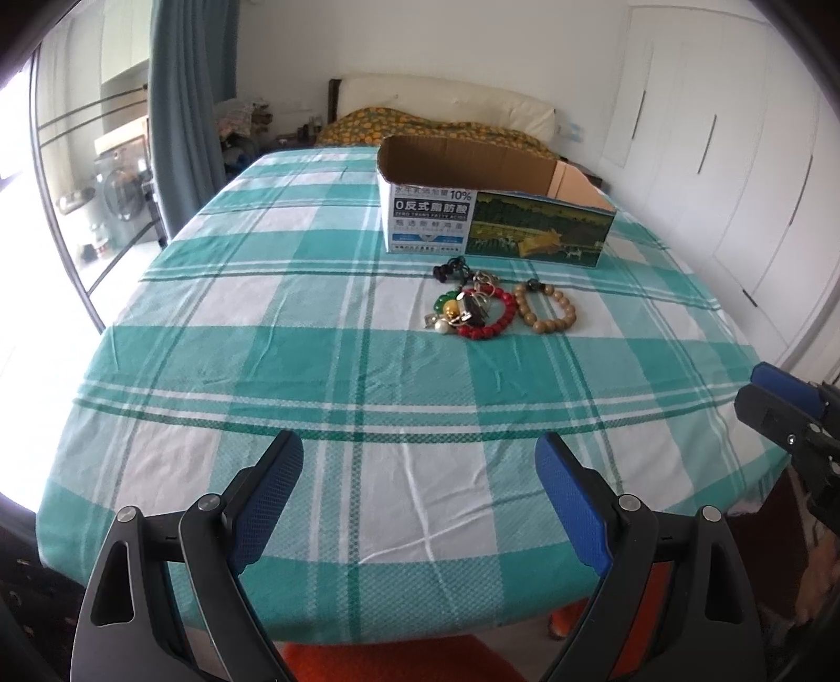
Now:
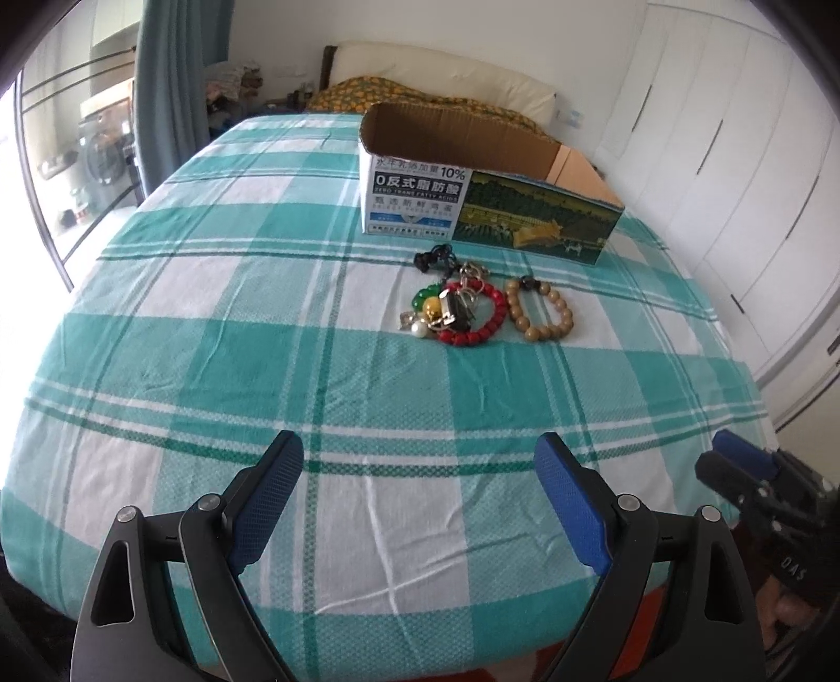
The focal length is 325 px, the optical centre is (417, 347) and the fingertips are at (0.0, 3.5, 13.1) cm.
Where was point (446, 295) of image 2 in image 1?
[462, 297]
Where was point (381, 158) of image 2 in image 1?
[399, 186]
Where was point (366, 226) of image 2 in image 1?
[389, 246]
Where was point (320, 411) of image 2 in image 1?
[362, 394]
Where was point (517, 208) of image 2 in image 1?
[519, 221]
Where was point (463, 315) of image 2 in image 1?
[478, 313]
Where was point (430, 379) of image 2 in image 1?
[453, 366]
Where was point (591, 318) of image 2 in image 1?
[593, 312]
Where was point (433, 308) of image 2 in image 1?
[452, 309]
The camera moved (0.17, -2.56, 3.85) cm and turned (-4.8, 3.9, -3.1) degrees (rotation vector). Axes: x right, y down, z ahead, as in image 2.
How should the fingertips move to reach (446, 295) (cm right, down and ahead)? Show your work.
Same point in image 1: (462, 297)
Lens distortion: small
Corrected for the turn = (462, 297) rotated by (4.8, -3.9, 3.1) degrees = (444, 271)
Parallax in y = 271 - 295 = -24 px
Pixels from centre = 271 - 347 = -76 px
Depth = (focal length * move down - pixels from centre * move ahead) / parallax = (325 * (-2.56) - (-76) * 3.85) / (-24) = (-832 - (-292.6)) / (-24) = -539.4 / (-24) = 22.5 cm
Right of the camera = (x - centre x) * depth / focal length = (446 - 417) * 22.5 / 325 = 2.0 cm
Down from the camera = (y - centre y) * depth / focal length = (295 - 347) * 22.5 / 325 = -3.6 cm
From the fingertips = (right, down, depth) - fingertips = (2.0, -3.6, 22.5) - (0.0, 3.5, 13.1) = (2.0, -7.1, 9.4) cm
Would closing now pinch that exact spot? no
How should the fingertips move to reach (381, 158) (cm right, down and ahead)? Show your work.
Same point in image 1: (399, 186)
Lens distortion: too large to triangulate
Depth: about 23.2 cm
Right of the camera: about -2.9 cm
Down from the camera: about -15.4 cm
From the fingertips = (right, down, depth) - fingertips = (-2.9, -15.4, 23.2) - (0.0, 3.5, 13.1) = (-2.9, -18.9, 10.1) cm
Would closing now pinch that exact spot? no
